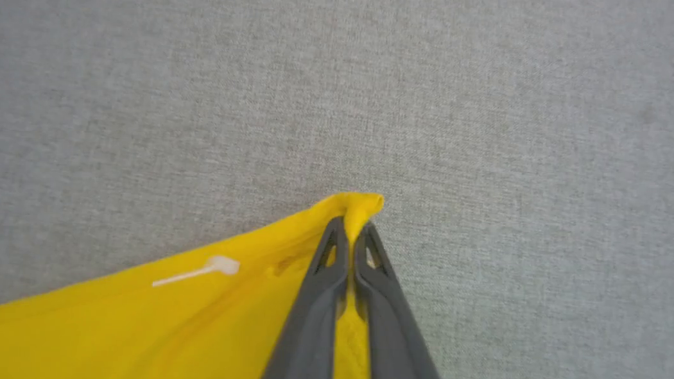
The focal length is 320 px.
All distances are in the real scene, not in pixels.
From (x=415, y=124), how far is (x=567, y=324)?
10.5cm

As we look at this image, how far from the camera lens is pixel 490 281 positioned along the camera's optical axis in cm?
12.7

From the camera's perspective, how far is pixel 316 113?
5.33 inches

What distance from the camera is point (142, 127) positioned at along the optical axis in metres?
0.128

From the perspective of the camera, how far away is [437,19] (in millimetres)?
153

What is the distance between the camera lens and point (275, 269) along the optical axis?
0.116 meters

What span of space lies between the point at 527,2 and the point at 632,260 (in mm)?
135

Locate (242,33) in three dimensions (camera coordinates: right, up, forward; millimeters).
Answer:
(-42, 69, 141)

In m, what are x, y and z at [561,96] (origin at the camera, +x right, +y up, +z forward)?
(0.107, 0.044, 0.149)

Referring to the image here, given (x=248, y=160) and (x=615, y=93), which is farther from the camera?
(x=615, y=93)

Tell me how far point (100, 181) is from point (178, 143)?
0.033 m

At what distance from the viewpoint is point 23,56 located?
0.428 feet

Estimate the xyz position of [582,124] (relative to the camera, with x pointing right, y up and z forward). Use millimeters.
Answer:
(116, 31, 147)

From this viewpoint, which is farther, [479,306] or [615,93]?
[615,93]

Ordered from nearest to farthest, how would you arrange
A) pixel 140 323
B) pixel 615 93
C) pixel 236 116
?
pixel 140 323 → pixel 236 116 → pixel 615 93

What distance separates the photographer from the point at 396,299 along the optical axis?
7.0cm

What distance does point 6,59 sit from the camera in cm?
13.0

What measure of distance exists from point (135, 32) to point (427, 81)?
0.428 feet

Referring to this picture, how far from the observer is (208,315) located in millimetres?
112

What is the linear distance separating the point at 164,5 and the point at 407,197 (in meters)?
0.138

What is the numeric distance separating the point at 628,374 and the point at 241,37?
0.222 meters

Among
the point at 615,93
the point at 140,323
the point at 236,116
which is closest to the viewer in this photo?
the point at 140,323
